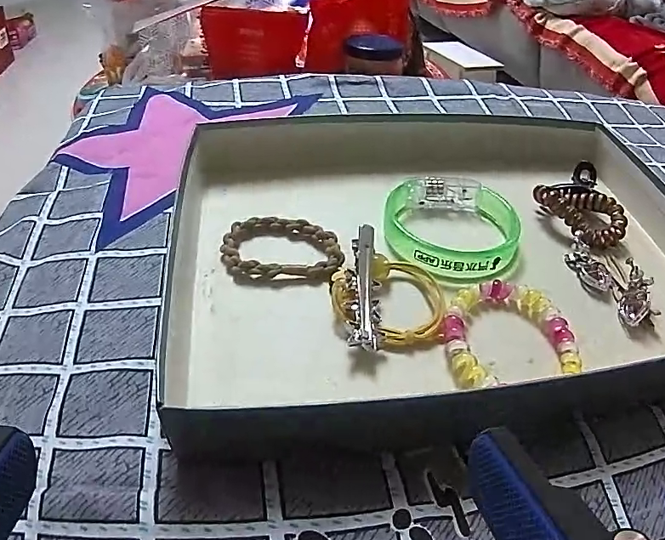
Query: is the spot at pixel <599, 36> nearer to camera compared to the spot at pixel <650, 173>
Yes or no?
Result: No
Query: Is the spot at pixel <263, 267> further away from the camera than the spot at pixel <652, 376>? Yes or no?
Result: Yes
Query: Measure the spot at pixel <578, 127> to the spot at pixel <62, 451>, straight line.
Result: 37.6 centimetres
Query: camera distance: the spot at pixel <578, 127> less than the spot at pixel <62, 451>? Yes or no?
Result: No
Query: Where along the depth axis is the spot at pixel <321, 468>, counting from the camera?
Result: 17.9 centimetres
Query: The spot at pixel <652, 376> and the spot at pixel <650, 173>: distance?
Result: 17.6 centimetres
